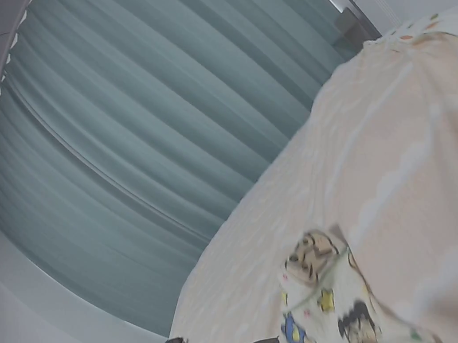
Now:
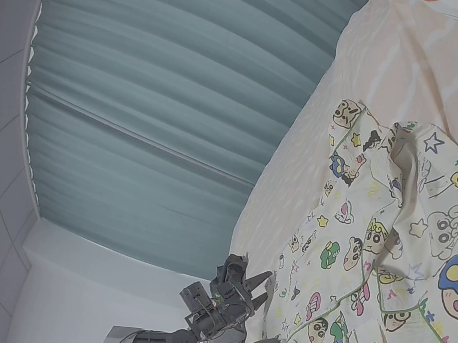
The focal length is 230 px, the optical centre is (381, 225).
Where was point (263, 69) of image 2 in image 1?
[233, 115]
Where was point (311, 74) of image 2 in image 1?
[284, 126]
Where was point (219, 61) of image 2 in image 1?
[188, 98]
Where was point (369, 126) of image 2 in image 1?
[354, 293]
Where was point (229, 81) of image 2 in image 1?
[195, 123]
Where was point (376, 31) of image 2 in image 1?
[378, 102]
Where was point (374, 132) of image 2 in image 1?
[362, 310]
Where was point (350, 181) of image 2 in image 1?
out of view
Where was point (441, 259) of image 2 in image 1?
out of view
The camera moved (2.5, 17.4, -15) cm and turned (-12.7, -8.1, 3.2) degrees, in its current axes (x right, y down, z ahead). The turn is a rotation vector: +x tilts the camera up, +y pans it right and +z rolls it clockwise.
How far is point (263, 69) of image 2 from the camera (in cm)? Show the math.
Match in image 1: (233, 115)
Lens distortion: too large to triangulate
Depth by eye ≈ 119.8 cm
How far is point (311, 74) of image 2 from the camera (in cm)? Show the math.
Match in image 1: (284, 126)
Lens distortion: too large to triangulate
Depth by eye ≈ 131.7 cm
